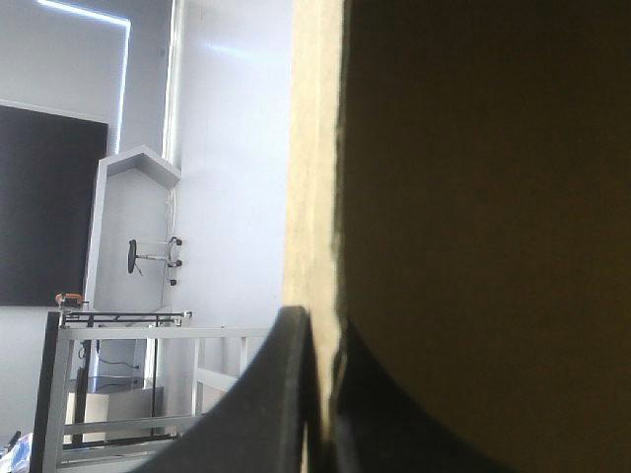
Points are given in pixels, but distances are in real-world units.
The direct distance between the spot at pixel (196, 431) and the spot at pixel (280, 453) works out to 1.3 cm.
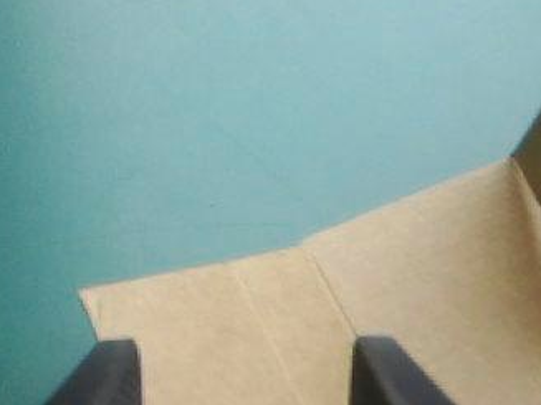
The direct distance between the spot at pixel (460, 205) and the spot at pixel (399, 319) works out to 6.5 cm.
